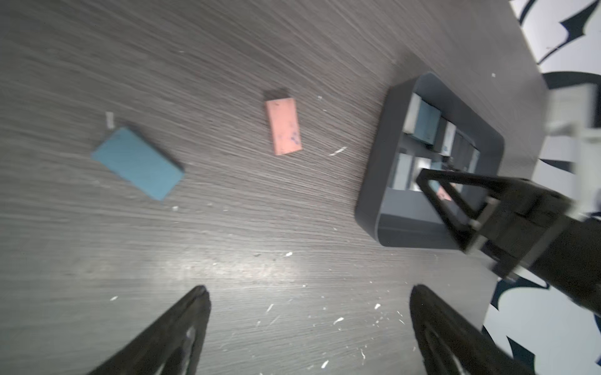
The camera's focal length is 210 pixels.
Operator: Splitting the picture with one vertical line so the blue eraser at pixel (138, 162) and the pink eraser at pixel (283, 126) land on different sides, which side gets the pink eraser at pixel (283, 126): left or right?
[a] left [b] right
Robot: b
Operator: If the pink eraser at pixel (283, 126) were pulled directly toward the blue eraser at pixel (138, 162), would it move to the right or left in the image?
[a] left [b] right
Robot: a
